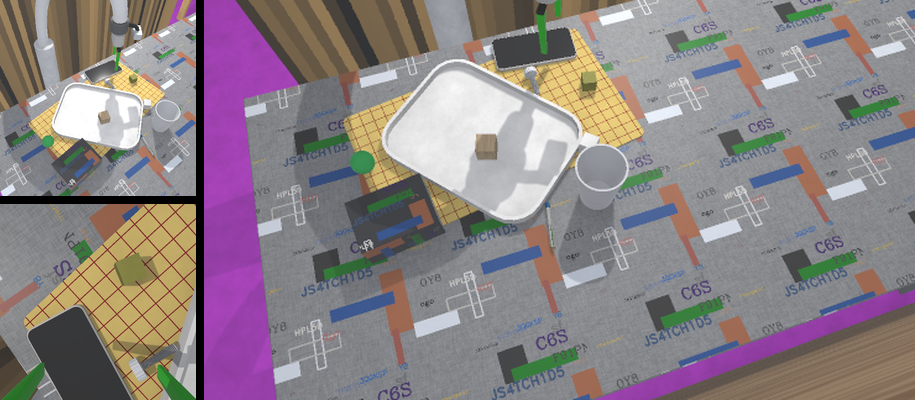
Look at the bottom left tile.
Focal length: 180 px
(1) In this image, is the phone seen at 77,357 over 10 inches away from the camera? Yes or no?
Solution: No.
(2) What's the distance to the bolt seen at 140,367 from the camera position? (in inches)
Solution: 7.5
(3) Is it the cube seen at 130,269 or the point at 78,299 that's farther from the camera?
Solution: point at 78,299
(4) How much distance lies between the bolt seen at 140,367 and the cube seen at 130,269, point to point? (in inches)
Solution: 4.0
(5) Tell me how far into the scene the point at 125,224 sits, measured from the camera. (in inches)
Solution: 8.0
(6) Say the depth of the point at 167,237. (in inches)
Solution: 7.9
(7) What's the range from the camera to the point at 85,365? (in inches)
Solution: 8.1
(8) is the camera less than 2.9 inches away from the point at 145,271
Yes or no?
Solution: No.
